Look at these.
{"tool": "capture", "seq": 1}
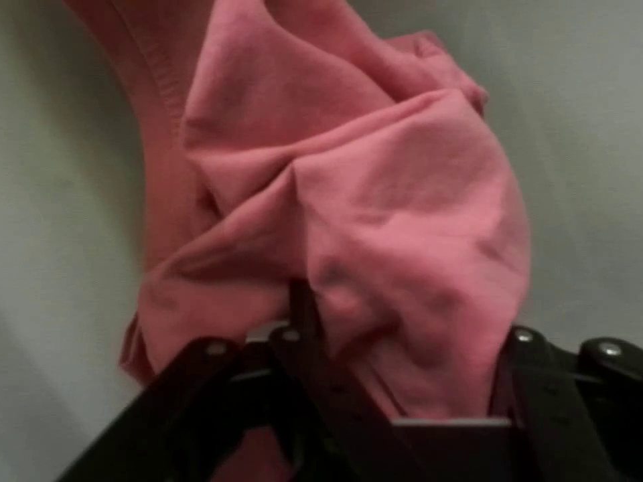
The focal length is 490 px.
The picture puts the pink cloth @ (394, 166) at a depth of 135 millimetres.
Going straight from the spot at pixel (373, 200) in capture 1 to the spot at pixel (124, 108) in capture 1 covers 105 millimetres.
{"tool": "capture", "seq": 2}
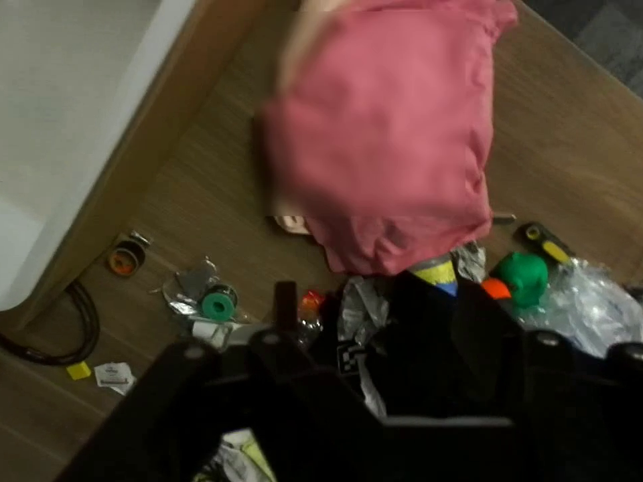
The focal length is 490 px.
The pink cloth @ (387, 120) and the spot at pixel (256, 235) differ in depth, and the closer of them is the pink cloth @ (387, 120).
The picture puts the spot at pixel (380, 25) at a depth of 581 millimetres.
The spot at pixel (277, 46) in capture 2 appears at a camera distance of 612 millimetres.
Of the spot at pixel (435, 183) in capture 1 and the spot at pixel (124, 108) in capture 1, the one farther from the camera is the spot at pixel (124, 108) in capture 1.
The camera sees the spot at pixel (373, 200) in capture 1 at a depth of 136 millimetres.
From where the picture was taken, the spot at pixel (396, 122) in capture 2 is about 593 millimetres away.
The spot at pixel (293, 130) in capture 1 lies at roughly 145 millimetres from the camera.
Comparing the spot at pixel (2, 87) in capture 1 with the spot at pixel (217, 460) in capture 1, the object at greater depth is the spot at pixel (2, 87) in capture 1.
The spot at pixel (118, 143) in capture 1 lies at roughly 180 millimetres from the camera.
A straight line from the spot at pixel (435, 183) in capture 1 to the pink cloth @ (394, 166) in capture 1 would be 13 millimetres long.
